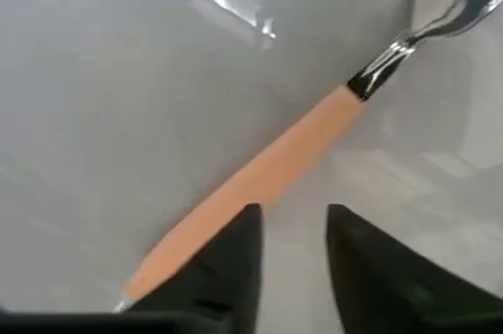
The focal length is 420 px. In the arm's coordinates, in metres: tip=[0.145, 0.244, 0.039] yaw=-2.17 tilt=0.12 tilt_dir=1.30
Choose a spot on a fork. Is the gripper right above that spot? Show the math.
Fork: pixel (292, 158)
Going straight down, the gripper lands at: (307, 160)
Gap right in the picture: about -0.006 m
Gap up in the picture: about 0.001 m
Picture right, in the arm's axes = (cos(yaw), sin(yaw)) = (cos(-2.17), sin(-2.17)) = (-0.564, -0.826)
Picture up, in the arm's axes = (-sin(yaw), cos(yaw)) = (0.826, -0.564)
Move = gap right * picture right + gap up * picture up = -0.006 * (-0.564, -0.826) + 0.001 * (0.826, -0.564) = (0.004, 0.004) m
Goal = tip + move = (0.145, 0.244) + (0.004, 0.004) = (0.149, 0.248) m
Distance to move = sqrt(0.004^2 + 0.004^2) = 0.006 m
Lined up (within 0.02 m)? 0.006 < 0.02, so yes
